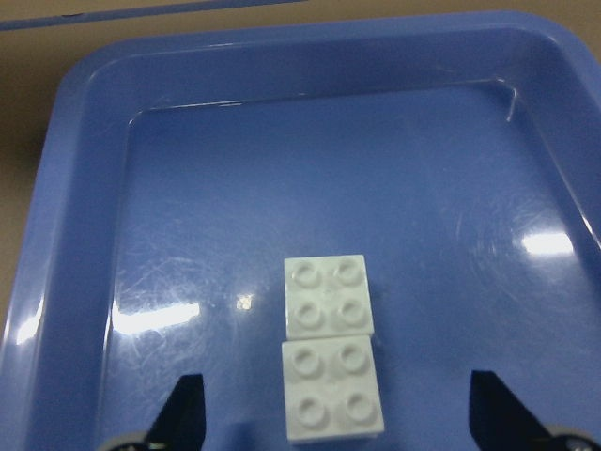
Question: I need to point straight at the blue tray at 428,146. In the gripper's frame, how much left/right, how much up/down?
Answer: Right 5 cm, up 9 cm.

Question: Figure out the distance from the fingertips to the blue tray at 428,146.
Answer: 13 cm.

